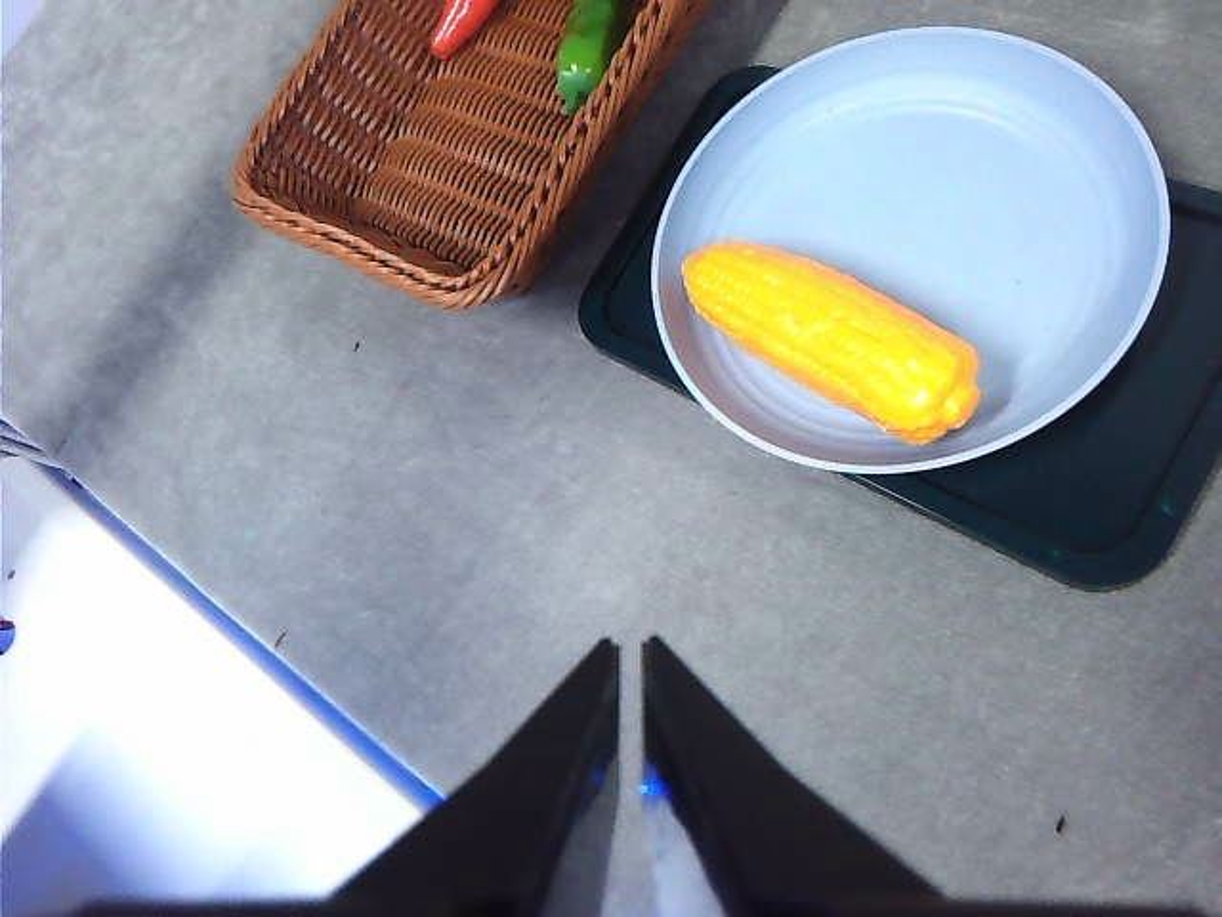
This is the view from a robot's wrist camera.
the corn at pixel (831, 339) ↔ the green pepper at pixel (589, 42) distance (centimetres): 21
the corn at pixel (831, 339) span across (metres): 0.04
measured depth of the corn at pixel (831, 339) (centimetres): 32
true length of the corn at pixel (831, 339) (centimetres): 13
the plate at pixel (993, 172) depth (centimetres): 36
